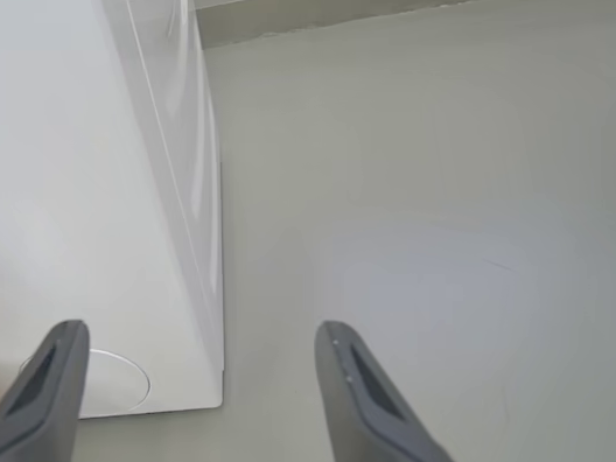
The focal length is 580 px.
### If I'm looking through this camera, how far away is point (1, 172)?
28.5 centimeters

### Figure out whether point (252, 351) or point (49, 399) is nearer the camera.
point (49, 399)

### From where this photo was taken, how far away is point (291, 342)?
55.1 centimeters

### What's the difference between how far point (502, 69) is and how far point (84, 275) is from the camera?
52.4 centimeters

### What's the distance from my viewpoint to point (513, 83)?
84.3 centimeters

### Please compute the straight-line distance between point (502, 69) and point (513, 83).
4.0 centimeters

### Kindly provide the distance between point (1, 172) and point (49, 399).
25.0 centimeters

